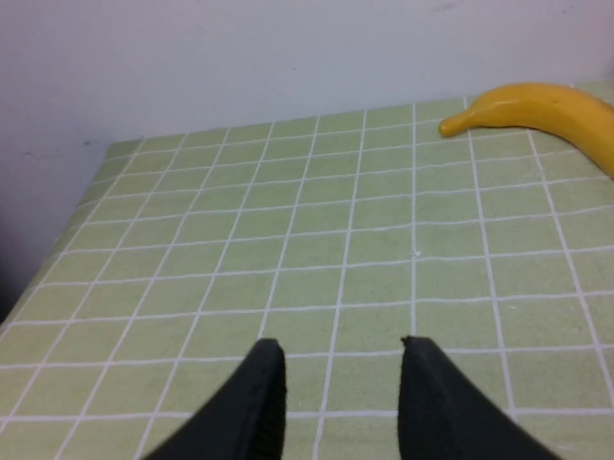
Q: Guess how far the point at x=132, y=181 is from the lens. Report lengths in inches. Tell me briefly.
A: Depth: 19.7 inches.
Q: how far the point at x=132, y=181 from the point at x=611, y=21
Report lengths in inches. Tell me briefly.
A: About 16.7 inches, straight-line.
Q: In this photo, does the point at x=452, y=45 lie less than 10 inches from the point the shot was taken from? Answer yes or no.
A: no
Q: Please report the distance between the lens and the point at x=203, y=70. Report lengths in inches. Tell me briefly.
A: The camera is 20.4 inches from the point at x=203, y=70.
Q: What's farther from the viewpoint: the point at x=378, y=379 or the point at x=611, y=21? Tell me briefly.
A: The farther one is the point at x=611, y=21.
